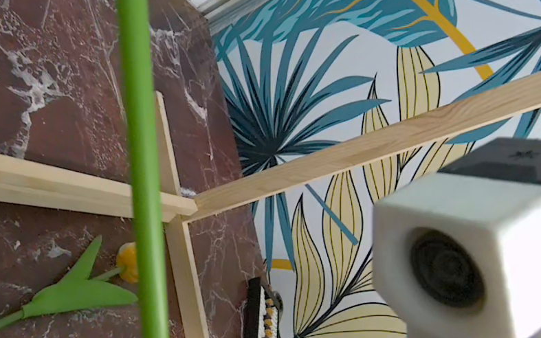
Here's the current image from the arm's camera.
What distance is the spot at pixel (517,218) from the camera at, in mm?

102 mm.

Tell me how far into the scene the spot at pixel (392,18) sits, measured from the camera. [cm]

80.4 cm.

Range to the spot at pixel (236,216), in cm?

71.5 cm.

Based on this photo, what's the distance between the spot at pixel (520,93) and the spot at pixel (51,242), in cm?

37.7 cm.

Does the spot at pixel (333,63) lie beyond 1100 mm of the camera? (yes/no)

No.

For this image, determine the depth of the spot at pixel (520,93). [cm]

41.5 cm.

